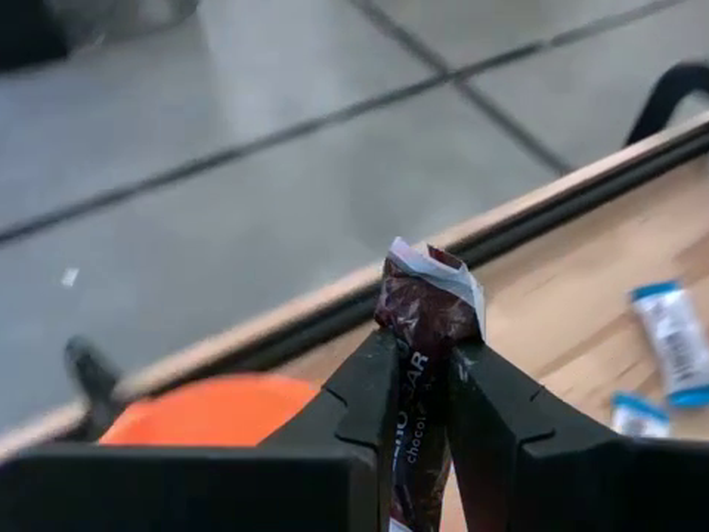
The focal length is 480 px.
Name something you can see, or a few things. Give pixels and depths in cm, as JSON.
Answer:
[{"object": "dark brown candy bar", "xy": [421, 321], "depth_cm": 9.6}]

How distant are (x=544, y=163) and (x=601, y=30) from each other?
1.070 meters

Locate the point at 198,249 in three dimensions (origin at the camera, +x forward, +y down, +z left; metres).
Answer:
(1.546, -0.054, 0.494)

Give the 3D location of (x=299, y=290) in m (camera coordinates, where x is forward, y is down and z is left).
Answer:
(1.427, 0.072, 0.162)

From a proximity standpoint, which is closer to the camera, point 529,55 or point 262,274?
point 262,274

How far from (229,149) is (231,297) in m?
0.684

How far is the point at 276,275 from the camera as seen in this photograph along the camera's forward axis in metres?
1.463

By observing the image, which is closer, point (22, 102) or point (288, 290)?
point (288, 290)

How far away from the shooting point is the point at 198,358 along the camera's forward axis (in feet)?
1.085

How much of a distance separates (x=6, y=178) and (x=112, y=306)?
2.677ft

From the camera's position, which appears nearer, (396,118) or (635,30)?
(396,118)

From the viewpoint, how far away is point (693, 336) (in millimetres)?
302

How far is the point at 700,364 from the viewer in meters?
0.294

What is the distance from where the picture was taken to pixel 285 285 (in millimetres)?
1438

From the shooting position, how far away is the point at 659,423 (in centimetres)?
28.4

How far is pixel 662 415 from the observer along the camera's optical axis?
0.950 feet

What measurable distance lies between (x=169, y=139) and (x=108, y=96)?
452mm

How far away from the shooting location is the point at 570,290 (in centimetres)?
35.5
